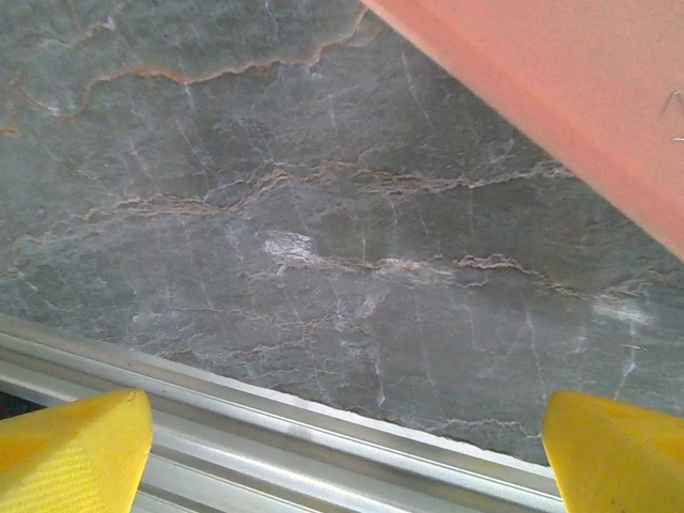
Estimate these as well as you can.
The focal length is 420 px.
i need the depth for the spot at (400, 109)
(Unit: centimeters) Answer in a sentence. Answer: In camera coordinates, the spot at (400, 109) has a depth of 11.3 centimeters.
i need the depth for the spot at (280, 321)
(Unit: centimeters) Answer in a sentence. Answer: In camera coordinates, the spot at (280, 321) has a depth of 14.9 centimeters.
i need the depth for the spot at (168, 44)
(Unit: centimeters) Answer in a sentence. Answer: In camera coordinates, the spot at (168, 44) has a depth of 12.6 centimeters.
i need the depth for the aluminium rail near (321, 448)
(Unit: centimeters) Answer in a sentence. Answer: In camera coordinates, the aluminium rail near (321, 448) has a depth of 16.7 centimeters.
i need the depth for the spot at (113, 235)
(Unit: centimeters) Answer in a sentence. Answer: In camera coordinates, the spot at (113, 235) has a depth of 15.8 centimeters.
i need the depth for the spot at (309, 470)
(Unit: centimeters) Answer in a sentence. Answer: In camera coordinates, the spot at (309, 470) has a depth of 17.1 centimeters.
